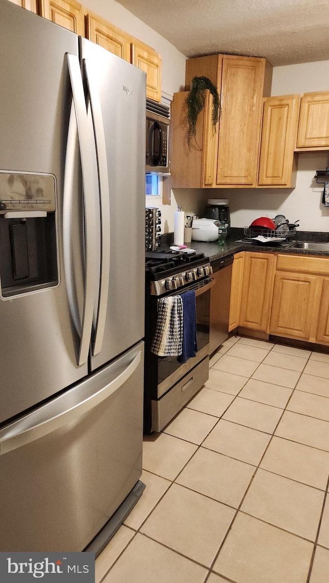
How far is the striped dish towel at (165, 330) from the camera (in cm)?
198.1
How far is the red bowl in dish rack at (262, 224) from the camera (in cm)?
367.4
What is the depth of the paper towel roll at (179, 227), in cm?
310.9
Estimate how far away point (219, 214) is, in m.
3.822
